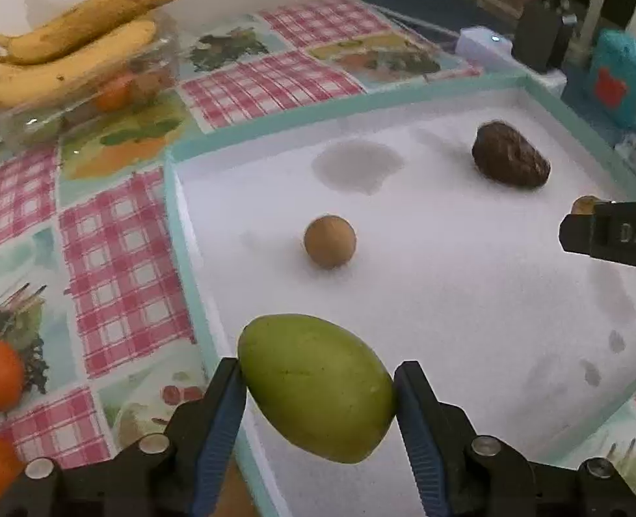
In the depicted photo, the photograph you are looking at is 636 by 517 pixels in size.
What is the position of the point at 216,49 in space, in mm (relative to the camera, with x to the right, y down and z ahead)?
(-104, -215, 363)

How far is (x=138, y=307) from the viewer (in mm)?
194

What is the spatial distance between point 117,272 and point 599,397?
271 mm

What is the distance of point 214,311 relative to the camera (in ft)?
0.614

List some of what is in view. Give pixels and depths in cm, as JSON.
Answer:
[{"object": "green mango", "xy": [315, 386], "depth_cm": 10.3}, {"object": "dark wrinkled fruit", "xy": [510, 161], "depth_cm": 22.1}, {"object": "white tray", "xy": [439, 326], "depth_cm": 18.4}]

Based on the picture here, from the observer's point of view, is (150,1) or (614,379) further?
(150,1)

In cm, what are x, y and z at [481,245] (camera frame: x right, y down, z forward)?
(9.2, -0.7, 21.1)

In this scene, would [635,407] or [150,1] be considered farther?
[150,1]

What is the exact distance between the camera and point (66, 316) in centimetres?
19.0

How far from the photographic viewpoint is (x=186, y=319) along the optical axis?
0.191 meters

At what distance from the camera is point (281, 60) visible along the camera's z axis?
343mm

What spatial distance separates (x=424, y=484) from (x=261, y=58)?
372 millimetres

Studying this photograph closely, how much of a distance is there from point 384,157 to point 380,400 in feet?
0.593

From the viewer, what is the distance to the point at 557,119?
263 millimetres

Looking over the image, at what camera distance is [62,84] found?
237 mm

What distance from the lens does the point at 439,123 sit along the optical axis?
0.897ft
